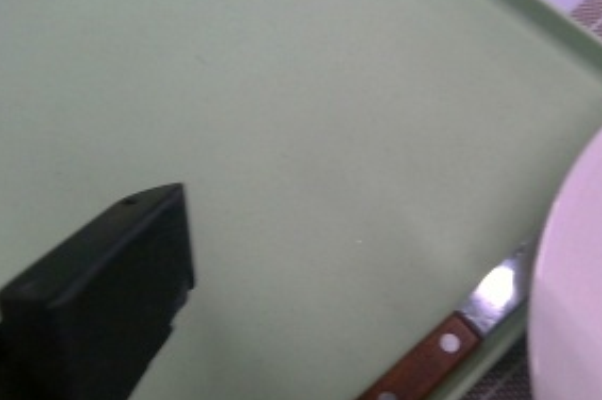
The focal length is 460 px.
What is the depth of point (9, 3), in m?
0.243
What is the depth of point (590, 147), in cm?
15.2
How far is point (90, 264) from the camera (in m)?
0.064
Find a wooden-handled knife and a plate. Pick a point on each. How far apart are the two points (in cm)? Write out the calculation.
Wooden-handled knife: at (420, 369), depth ~ 15.5 cm
Plate: at (598, 237), depth ~ 14.6 cm
Difference in the image plane ~ 7.2 cm
Depth difference = 15.5 - 14.6 = 0.9 cm
Distance = sqrt(difference in the image plane**2 + depth difference**2) = sqrt(7.2**2 + 0.9**2) = 7.3 cm
